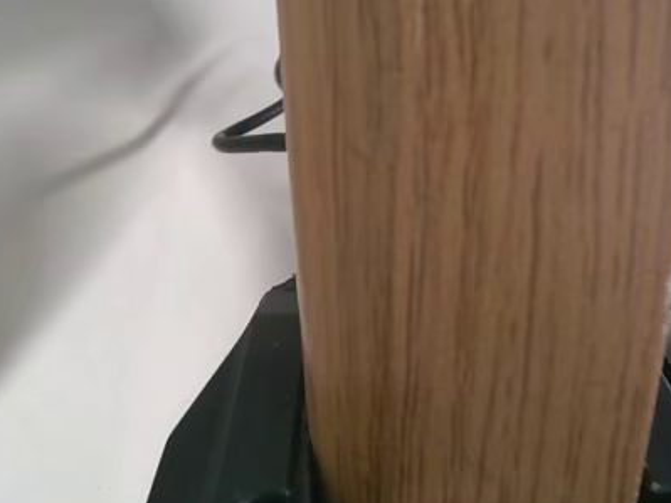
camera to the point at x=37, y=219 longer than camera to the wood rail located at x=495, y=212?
yes
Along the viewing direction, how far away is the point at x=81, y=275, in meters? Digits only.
0.286
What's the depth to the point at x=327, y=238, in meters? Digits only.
0.058
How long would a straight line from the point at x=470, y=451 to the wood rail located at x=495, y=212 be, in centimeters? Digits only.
2.2
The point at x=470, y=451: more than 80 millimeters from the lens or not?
no
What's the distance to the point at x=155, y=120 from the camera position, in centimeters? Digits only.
37.9
